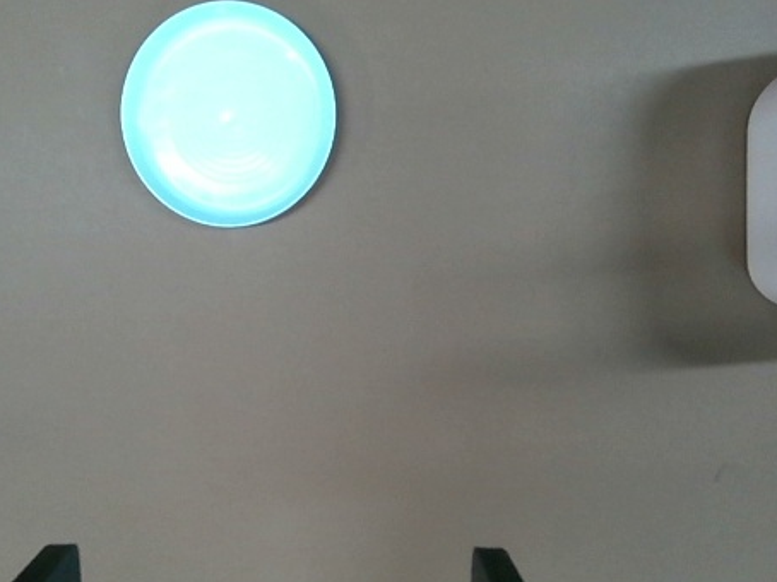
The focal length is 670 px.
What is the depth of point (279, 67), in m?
0.563
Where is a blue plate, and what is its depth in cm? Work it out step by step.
Pixel: (230, 113)
Opposite edges: (228, 0), (228, 226)
Apparent span = 226 − 0 = 226 px
Real span ≈ 18.6 cm
Depth = focal length × real span / apparent span = 670 × 18.6 / 226 = 55.1 cm
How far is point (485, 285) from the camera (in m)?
0.593
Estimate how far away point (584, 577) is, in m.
0.641
